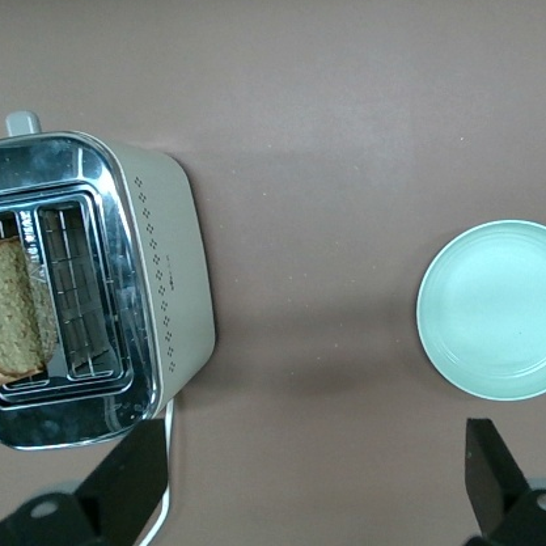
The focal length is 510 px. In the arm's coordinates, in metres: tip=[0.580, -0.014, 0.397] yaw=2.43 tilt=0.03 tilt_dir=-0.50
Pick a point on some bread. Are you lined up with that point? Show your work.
Bread: pixel (3, 337)
Going straight down, the gripper lands at: (351, 258)
Error right in the picture ≈ -0.250 m
Error up in the picture ≈ -0.024 m
Picture right, in the arm's axes = (cos(yaw), sin(yaw)) = (cos(2.43), sin(2.43)) = (-0.757, 0.653)
Picture up, in the arm's axes = (-sin(yaw), cos(yaw)) = (-0.653, -0.757)
Move = error right × picture right + error up × picture up = -0.250 × (-0.757, 0.653) + (-0.024) × (-0.653, -0.757) = (0.205, -0.145) m
Target = tip + move = (0.580, -0.014) + (0.205, -0.145) = (0.785, -0.159) m
Length of the move = √(0.205² + (-0.145)²) = 0.251 m
Lined up (within 0.02 m)? 0.251 ≥ 0.02, so no
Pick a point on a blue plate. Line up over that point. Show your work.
Blue plate: pixel (509, 304)
Going straight down, the gripper lands at: (351, 258)
Error right in the picture ≈ 0.175 m
Error up in the picture ≈ -0.055 m
Picture right, in the arm's axes = (cos(yaw), sin(yaw)) = (cos(2.43), sin(2.43)) = (-0.757, 0.653)
Picture up, in the arm's axes = (-sin(yaw), cos(yaw)) = (-0.653, -0.757)
Move = error right × picture right + error up × picture up = 0.175 × (-0.757, 0.653) + (-0.055) × (-0.653, -0.757) = (-0.097, 0.156) m
Target = tip + move = (0.580, -0.014) + (-0.097, 0.156) = (0.483, 0.142) m
Length of the move = √((-0.097)² + 0.156²) = 0.184 m
Lined up to begin with (within 0.02 m)? 0.184 ≥ 0.02, so no
